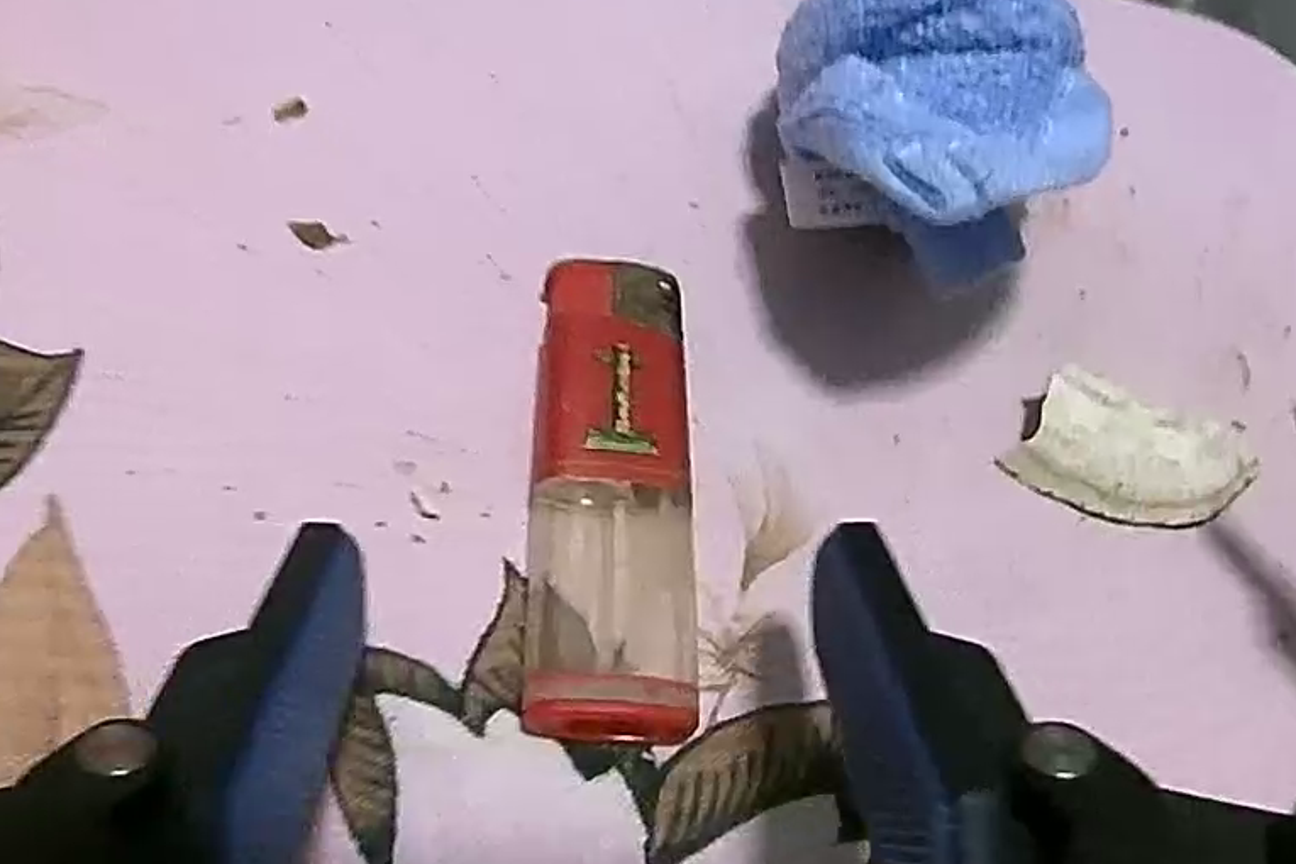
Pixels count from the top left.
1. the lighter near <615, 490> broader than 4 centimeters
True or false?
false
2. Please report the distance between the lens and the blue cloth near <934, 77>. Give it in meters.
0.175 meters
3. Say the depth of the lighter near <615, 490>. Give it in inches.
5.7 inches
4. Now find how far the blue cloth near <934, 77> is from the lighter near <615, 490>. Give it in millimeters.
93 millimeters
